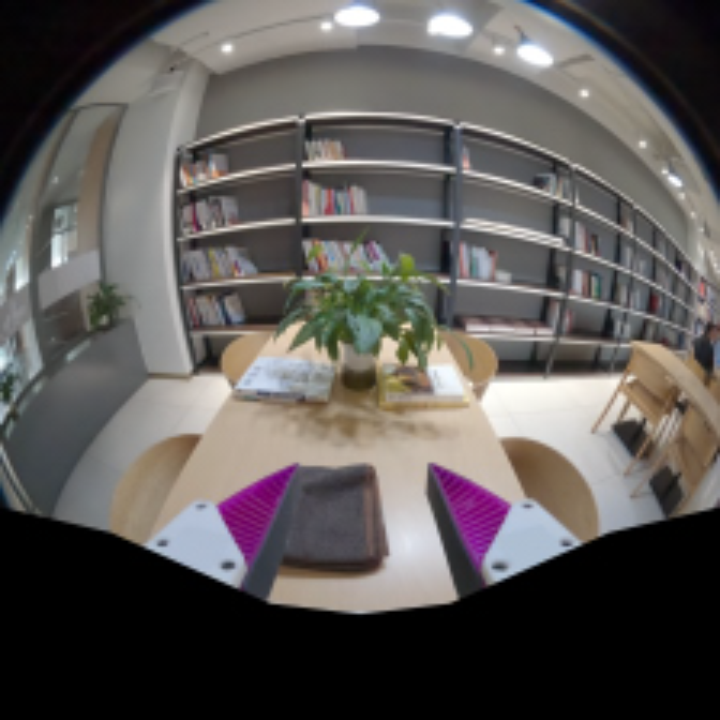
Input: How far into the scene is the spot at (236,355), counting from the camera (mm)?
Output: It's about 1059 mm away.
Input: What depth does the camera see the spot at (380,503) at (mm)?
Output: Estimated at 414 mm.
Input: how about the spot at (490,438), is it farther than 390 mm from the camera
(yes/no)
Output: yes
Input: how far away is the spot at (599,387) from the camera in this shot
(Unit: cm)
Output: Its depth is about 207.4 cm.
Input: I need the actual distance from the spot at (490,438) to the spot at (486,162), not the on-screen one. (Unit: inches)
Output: It's about 86.4 in.
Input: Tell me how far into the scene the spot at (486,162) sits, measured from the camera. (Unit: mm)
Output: 1663 mm or so.
